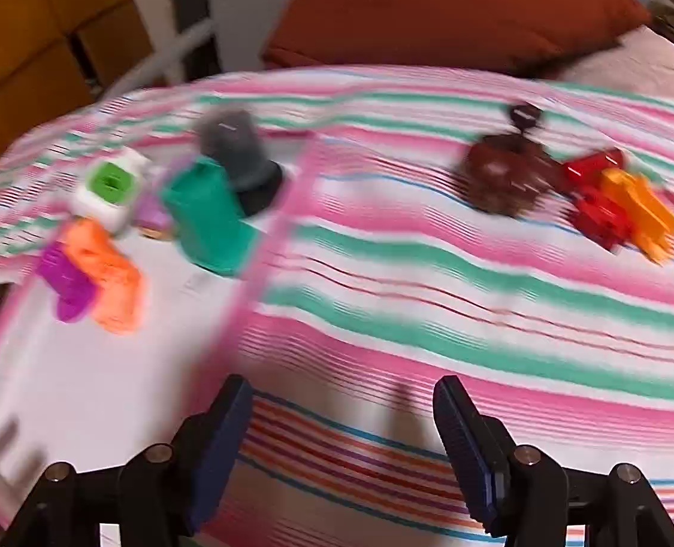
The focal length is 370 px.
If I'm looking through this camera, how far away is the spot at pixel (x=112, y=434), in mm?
about 152 millimeters

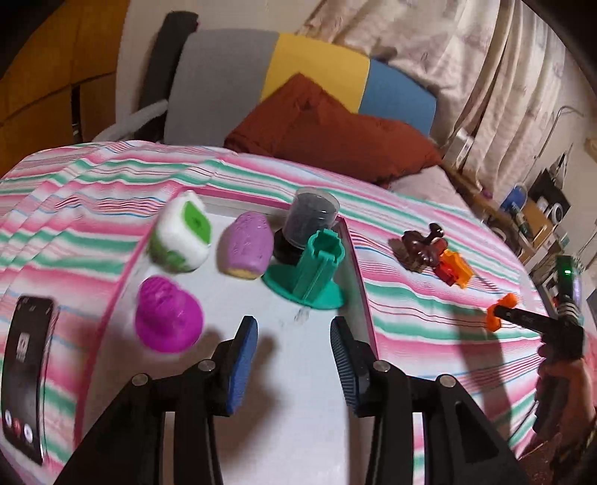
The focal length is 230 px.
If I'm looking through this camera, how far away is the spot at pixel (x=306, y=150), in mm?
about 435 millimeters

